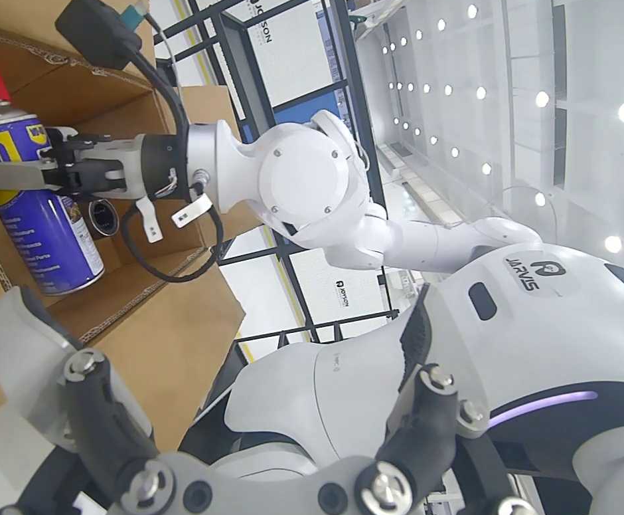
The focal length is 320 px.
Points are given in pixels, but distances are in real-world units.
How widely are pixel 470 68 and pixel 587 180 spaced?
2311mm

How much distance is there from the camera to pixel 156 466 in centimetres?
5.4

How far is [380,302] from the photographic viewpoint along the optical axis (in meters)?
3.815

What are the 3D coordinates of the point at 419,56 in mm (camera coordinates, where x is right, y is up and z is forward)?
(1903, 3545, 5948)

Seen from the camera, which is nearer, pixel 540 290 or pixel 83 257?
pixel 83 257

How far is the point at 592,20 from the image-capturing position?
3.717m

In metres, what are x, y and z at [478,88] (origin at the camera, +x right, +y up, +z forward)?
(2.496, 2.546, 5.135)

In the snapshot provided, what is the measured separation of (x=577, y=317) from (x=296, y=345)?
420mm

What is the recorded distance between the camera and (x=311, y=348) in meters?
0.590

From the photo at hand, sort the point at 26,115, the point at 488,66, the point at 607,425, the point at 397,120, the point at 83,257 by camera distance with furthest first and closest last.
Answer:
the point at 397,120 > the point at 488,66 > the point at 607,425 > the point at 83,257 > the point at 26,115

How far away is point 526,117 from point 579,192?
4.014 feet

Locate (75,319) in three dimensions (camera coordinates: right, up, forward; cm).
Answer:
(-21.1, -5.5, 25.4)

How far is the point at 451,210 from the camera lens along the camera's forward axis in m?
5.895

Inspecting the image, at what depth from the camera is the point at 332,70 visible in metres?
2.814

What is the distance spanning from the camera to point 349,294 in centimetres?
377.1

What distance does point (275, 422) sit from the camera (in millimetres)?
499

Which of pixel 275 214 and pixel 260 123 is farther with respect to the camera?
pixel 260 123

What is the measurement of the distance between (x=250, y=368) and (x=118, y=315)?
0.406 m

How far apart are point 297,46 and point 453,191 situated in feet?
13.772

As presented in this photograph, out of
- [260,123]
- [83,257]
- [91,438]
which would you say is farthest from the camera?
[260,123]

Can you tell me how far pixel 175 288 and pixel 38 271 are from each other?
5.24 inches

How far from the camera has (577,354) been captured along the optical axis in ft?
1.072

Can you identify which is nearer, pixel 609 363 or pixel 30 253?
pixel 30 253
